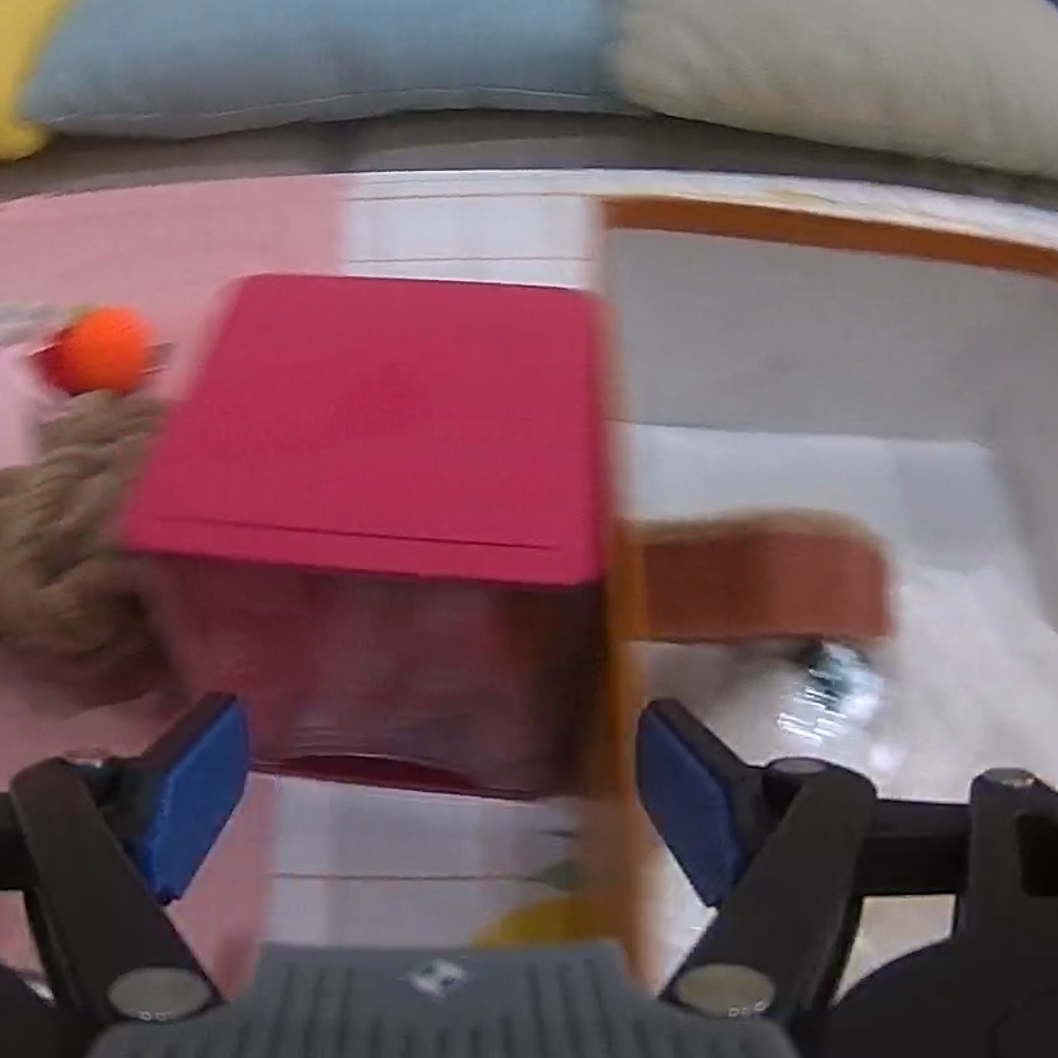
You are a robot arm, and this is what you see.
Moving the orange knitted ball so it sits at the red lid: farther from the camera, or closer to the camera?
closer
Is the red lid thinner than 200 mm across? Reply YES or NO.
YES
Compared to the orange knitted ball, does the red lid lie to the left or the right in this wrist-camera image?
right
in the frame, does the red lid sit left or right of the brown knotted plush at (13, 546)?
right
